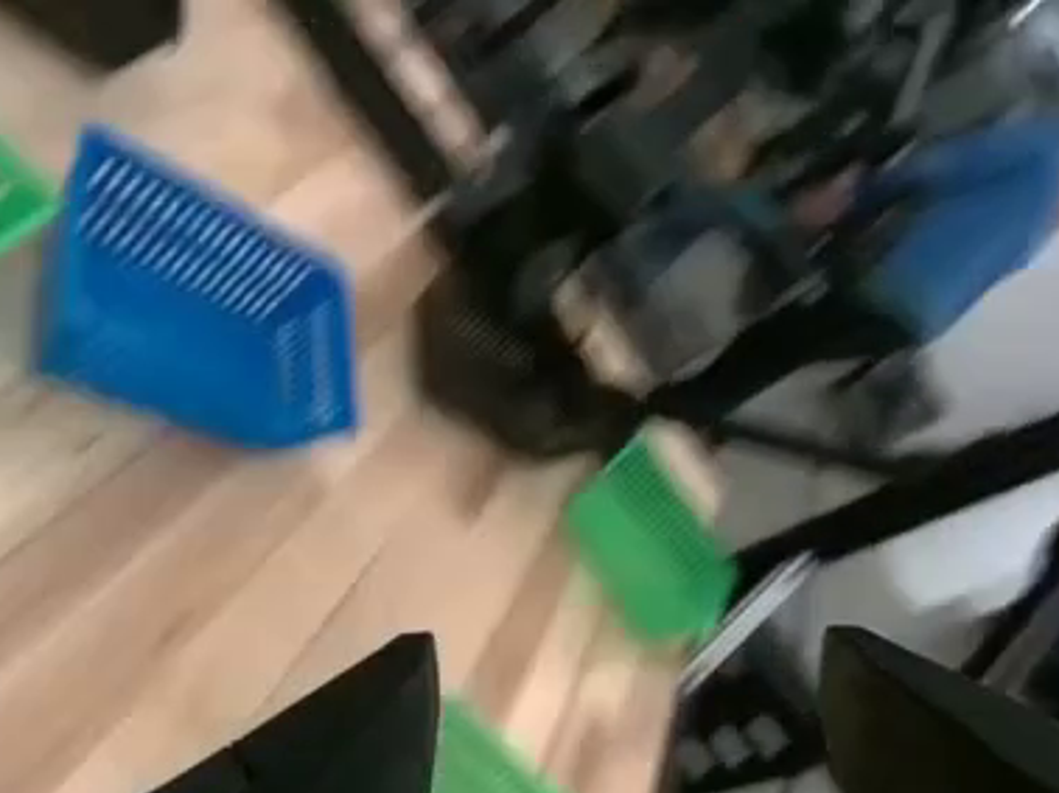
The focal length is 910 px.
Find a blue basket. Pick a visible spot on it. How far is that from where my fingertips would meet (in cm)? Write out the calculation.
Where the fingertips would meet: at (627, 672), depth ≈ 11.0 cm
Blue basket: at (194, 312), depth ≈ 48.0 cm
Ahead = object depth - fingertip depth = 48.0 - 11.0 = 37.0 cm
Right of the fingertips ≈ -19.5 cm
Down from the fingertips ≈ -12.6 cm
Distance = sqrt(ahead^2 + right^2 + down^2) = sqrt(37.0^2 + (-19.5)^2 + (-12.6)^2) = 43.7 cm
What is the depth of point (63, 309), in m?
0.370
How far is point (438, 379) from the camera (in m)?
0.650
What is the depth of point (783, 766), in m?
0.944
